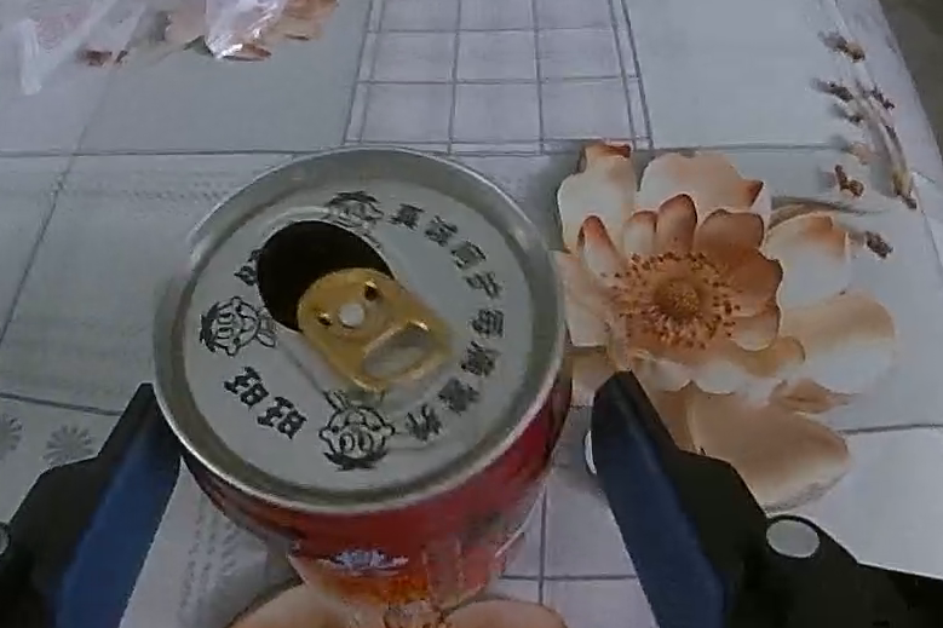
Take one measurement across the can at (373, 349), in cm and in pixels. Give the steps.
Actual size ~ 6.1 cm
Edges: (274, 544), (466, 168)
Size in the image = sqrt((466 - 274)**2 + (544 - 168)**2) = 422 px
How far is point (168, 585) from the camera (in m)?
0.162
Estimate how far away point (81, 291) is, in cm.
22.0
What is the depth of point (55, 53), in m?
0.301
